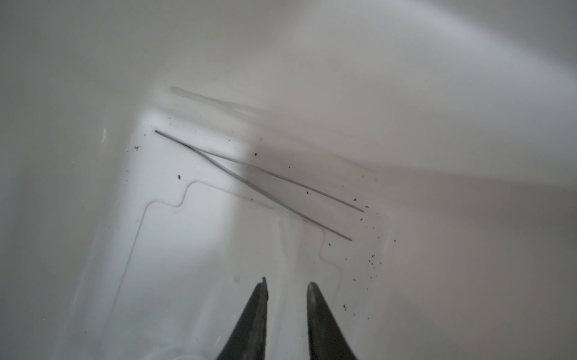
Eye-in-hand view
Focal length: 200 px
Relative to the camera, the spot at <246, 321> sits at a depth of 7.0 cm.
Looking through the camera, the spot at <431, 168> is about 14.6 cm away.
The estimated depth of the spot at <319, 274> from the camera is 14.1 cm.
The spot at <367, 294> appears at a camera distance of 14.3 cm.
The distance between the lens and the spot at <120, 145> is 12.9 cm.
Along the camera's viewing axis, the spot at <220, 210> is 13.5 cm out.
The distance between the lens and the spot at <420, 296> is 14.8 cm.
